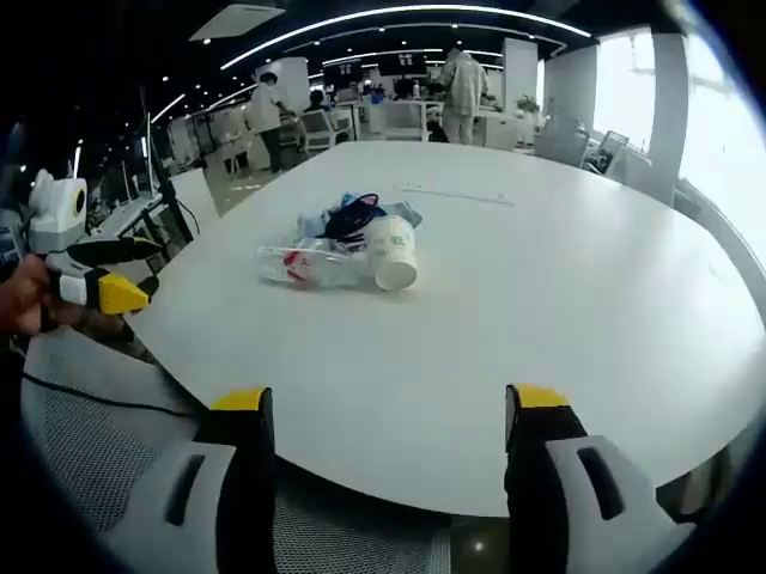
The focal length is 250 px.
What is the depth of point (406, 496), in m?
0.150
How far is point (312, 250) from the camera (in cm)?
32.0
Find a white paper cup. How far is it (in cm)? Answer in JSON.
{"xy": [389, 236], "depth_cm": 32.0}
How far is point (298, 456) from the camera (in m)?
0.178
